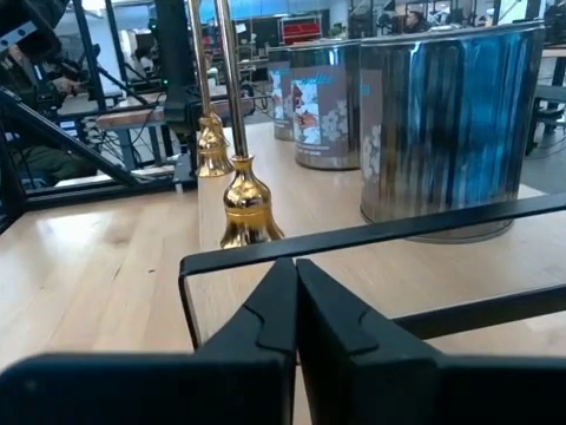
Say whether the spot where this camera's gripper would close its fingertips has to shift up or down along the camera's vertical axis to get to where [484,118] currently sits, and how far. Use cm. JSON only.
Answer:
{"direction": "up", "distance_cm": 5.6}

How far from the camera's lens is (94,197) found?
704 mm

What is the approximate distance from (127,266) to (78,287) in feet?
0.203

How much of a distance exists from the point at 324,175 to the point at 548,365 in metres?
0.250

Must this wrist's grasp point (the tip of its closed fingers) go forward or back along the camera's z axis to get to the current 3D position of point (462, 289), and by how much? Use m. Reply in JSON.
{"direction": "forward", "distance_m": 0.037}

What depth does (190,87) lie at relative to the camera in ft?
2.181

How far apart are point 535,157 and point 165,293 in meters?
3.522

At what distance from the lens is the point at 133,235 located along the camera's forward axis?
1.819 feet

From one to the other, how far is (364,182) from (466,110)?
0.060 metres

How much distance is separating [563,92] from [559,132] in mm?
773

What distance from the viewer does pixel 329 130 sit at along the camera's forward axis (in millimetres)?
281

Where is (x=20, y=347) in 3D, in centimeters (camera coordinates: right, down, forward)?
(-24.8, 12.8, 34.6)

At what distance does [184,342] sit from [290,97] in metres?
0.249

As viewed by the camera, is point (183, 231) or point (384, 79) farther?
point (183, 231)

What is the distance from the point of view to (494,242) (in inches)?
6.78

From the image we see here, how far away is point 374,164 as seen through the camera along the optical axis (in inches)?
7.38

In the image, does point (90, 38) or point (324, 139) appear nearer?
point (324, 139)

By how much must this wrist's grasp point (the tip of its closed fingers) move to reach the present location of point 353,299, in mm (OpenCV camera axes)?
(10, 0, -30)

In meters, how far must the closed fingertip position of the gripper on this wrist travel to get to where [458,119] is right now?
0.101

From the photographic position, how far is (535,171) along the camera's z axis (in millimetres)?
2869

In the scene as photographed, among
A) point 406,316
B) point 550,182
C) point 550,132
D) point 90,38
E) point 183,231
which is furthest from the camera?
point 550,132

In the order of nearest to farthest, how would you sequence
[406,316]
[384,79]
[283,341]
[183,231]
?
[283,341] → [406,316] → [384,79] → [183,231]

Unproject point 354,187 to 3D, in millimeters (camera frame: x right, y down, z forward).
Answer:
(47, -17, 259)

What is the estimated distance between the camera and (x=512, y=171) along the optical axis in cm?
17.7

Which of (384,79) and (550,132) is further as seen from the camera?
(550,132)

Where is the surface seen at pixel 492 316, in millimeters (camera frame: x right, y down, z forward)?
(76, 38, 144)

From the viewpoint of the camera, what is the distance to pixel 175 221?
23.16 inches
